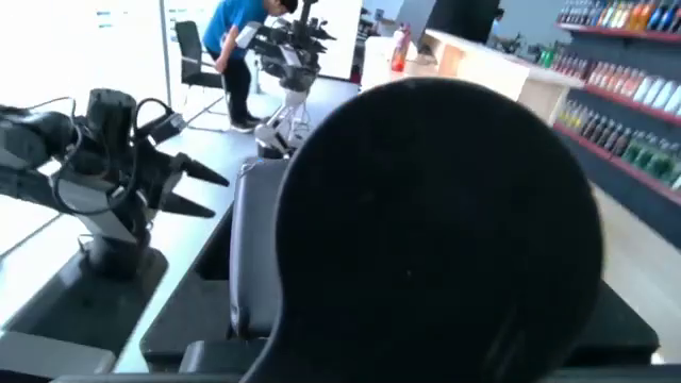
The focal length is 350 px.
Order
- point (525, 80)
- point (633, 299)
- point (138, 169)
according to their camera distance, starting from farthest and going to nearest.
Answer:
point (525, 80) → point (138, 169) → point (633, 299)

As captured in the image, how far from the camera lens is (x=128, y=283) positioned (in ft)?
1.85

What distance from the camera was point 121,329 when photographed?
1.650 ft

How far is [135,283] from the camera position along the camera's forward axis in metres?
0.57

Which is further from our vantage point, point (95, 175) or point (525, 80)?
point (525, 80)

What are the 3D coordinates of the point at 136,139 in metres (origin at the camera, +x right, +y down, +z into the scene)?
(-0.297, -0.073, 0.506)

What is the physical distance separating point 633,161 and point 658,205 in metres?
0.34

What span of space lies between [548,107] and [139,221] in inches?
38.36

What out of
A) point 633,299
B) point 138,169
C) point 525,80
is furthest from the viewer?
point 525,80

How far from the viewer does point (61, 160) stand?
1.612 feet

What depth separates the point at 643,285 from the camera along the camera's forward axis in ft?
1.44

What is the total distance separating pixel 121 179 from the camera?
0.51 metres

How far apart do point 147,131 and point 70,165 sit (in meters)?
0.11

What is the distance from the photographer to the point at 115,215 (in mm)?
511

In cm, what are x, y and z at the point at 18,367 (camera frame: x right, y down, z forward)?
(-39.7, 22.1, 42.7)

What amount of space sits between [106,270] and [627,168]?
113.04 inches

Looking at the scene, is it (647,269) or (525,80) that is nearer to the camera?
(647,269)

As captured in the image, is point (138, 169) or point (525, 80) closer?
point (138, 169)

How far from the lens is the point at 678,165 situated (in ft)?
6.59

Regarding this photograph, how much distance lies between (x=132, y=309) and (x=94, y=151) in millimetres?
245

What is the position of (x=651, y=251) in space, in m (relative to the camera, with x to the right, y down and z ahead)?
(0.480, 0.095, 0.527)

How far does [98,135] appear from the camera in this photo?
48.2cm

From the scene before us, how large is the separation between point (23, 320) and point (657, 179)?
9.454 feet
